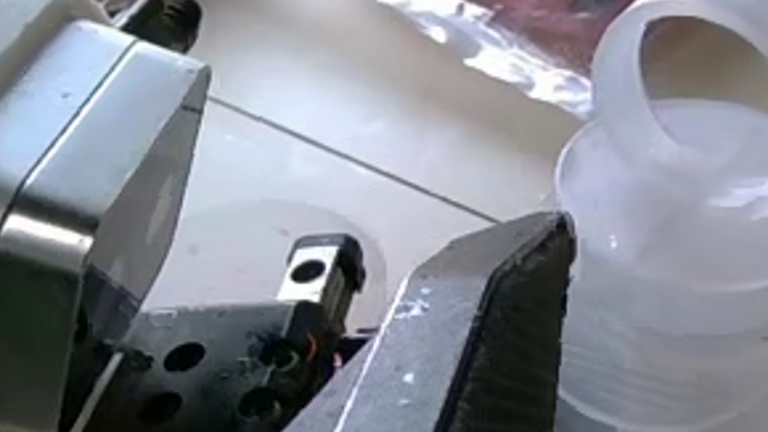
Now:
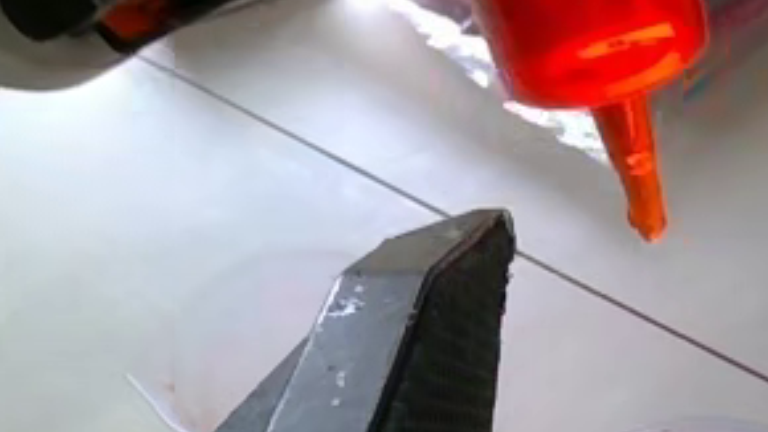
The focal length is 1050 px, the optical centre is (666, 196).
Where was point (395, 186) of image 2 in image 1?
[349, 155]
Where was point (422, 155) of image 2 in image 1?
[376, 120]
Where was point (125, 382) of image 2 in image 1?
hidden
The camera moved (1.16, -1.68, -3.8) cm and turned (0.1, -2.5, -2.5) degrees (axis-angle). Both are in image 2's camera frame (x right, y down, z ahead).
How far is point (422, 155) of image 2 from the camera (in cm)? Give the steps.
In image 1: (376, 120)
Lens distortion: small
Corrected for the turn = (376, 120) rotated by (-0.1, 2.5, 2.5) degrees = (428, 111)
Shift in y = 111 − 155 = -44 px
Pixels from centre = 111 − 196 = -85 px
Depth = (focal length × move down − pixels from centre × move ahead) ÷ shift = (1050 × (-1.68) − (-85) × (-3.8)) ÷ (-44) = (-1764 − 323) ÷ (-44) = -2087 ÷ (-44) = 47.4 cm
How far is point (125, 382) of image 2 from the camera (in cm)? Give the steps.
In image 1: hidden, so can't triangulate
Estimated depth ≈ 38.3 cm
